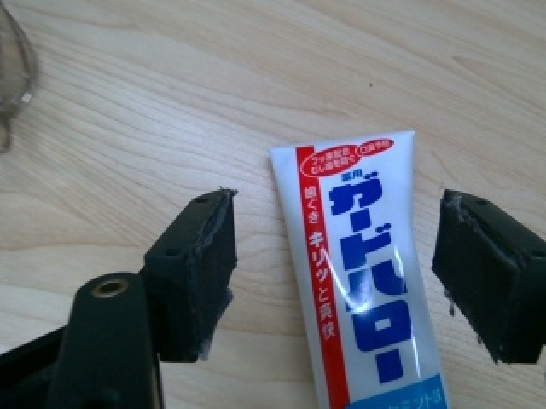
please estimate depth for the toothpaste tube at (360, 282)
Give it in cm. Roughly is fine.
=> 12 centimeters.
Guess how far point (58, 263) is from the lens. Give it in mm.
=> 149 millimeters.
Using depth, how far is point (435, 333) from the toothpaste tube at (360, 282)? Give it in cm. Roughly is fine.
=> 5 centimeters.
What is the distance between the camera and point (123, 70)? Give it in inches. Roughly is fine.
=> 7 inches.
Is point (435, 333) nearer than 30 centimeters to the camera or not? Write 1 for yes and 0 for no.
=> 1
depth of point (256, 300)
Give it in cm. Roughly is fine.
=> 14 centimeters.
